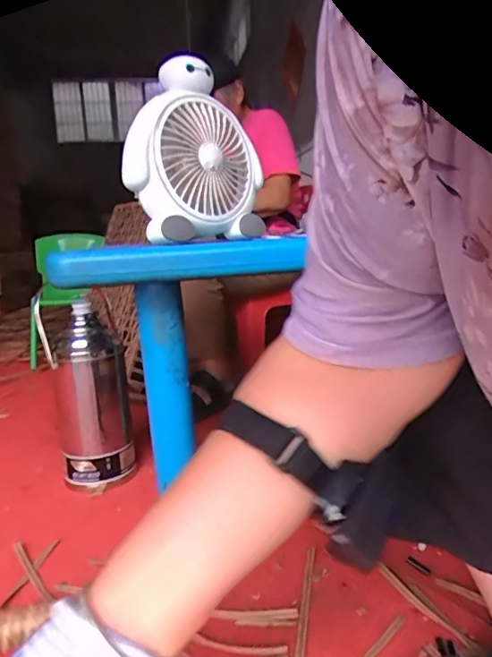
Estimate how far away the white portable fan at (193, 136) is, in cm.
81.3
